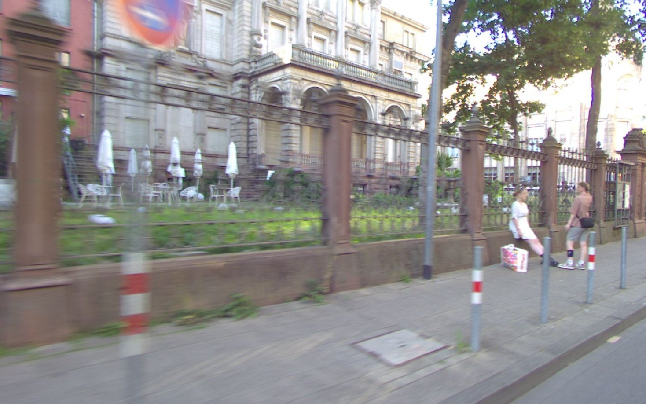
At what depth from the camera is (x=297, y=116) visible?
536 cm

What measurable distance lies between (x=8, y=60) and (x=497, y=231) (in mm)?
7930

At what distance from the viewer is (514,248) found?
25.9 feet

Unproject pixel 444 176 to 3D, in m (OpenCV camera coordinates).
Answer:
(2.07, -0.42, 7.45)

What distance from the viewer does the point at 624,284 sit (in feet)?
23.0

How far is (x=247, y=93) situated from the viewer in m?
4.95

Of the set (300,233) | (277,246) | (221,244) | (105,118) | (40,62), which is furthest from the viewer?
(105,118)

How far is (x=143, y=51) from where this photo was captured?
2.11 meters

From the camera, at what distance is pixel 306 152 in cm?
2935

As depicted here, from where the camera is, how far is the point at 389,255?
633 centimetres

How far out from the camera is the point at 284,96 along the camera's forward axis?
5.22m

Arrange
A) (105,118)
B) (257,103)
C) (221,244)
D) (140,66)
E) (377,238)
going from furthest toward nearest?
(105,118) → (377,238) → (257,103) → (221,244) → (140,66)

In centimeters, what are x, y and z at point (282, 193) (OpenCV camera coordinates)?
(-49, -10, 527)

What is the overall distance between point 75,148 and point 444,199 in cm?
1999

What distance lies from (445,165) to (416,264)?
292 cm

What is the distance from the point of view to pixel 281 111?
5.22 meters

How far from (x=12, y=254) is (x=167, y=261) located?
4.04 feet

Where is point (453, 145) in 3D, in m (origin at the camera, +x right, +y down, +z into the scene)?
(2.30, -0.96, 7.66)

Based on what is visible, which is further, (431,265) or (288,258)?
(431,265)

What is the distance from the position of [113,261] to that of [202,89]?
1854mm

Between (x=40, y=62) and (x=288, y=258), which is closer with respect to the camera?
(x=40, y=62)

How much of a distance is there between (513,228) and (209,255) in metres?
6.70

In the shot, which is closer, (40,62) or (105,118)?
(40,62)
